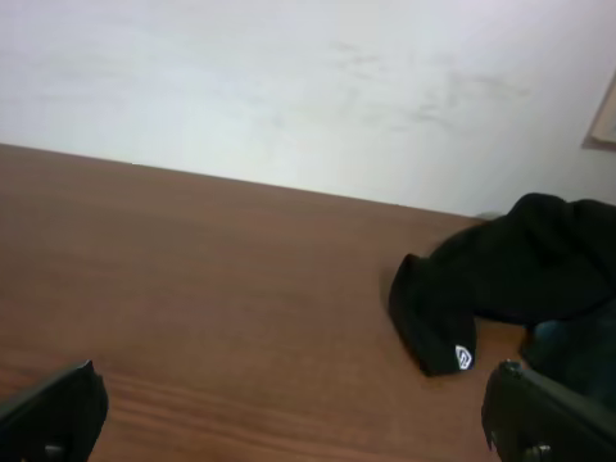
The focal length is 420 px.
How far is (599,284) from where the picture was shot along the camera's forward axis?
38.4 centimetres

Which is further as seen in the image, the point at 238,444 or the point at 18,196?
the point at 18,196

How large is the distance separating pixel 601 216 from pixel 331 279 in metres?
0.284

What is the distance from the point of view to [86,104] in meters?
0.589

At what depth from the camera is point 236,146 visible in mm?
604

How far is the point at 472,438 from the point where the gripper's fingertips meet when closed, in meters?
0.253

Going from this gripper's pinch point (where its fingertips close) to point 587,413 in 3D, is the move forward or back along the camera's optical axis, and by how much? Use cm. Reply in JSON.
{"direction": "back", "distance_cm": 2.6}

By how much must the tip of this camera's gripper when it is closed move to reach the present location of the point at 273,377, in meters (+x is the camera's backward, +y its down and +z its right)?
(-0.216, 0.075, -0.022)

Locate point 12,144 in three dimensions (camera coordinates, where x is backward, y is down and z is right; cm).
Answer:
(-62.5, -13.5, -46.1)

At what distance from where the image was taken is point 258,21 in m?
0.525

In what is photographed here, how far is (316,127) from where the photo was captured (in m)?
0.583

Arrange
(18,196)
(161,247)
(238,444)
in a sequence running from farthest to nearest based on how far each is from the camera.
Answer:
(18,196), (161,247), (238,444)

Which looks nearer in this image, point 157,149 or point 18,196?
point 18,196

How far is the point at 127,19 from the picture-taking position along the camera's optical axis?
534mm

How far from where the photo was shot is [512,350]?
37.8 cm

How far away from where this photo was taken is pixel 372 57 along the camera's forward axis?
536 mm

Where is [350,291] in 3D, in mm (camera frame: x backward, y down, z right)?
(-419, 61, 42)

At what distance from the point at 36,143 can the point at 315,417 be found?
1.975 feet

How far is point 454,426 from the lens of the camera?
29.7cm

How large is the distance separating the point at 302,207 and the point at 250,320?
0.794 feet

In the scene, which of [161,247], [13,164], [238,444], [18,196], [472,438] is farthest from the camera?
[13,164]

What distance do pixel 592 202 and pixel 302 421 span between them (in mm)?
395

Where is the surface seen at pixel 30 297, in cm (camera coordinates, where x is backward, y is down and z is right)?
(-34.6, 5.7, -23.9)

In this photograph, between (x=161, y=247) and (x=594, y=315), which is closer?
(x=594, y=315)

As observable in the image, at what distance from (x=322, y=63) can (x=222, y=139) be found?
6.94 inches

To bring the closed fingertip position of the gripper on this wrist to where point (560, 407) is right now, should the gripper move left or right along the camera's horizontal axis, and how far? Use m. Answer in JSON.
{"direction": "right", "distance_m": 0.047}

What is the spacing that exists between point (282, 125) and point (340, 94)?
9.0 centimetres
